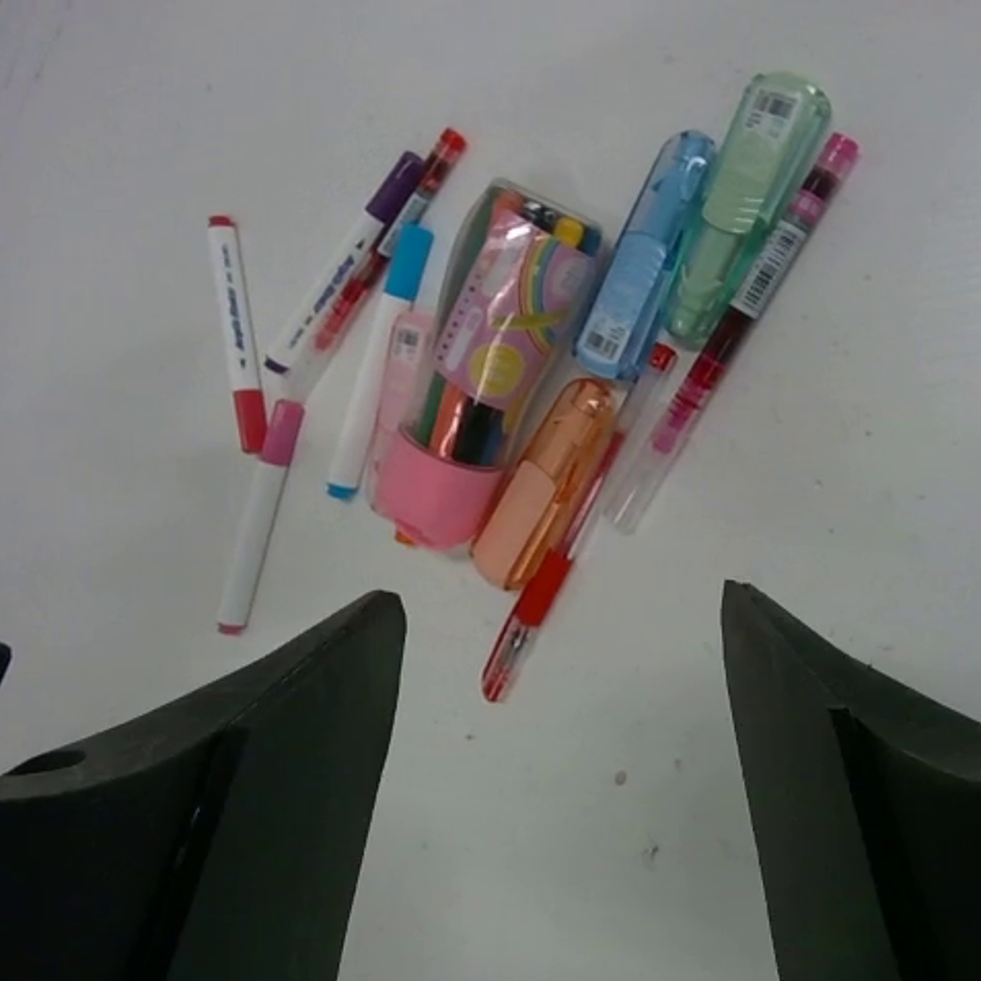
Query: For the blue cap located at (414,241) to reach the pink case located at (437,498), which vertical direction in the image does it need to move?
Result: Down
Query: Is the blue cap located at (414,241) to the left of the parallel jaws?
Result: Yep
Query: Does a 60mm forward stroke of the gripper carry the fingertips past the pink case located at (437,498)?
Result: Nope
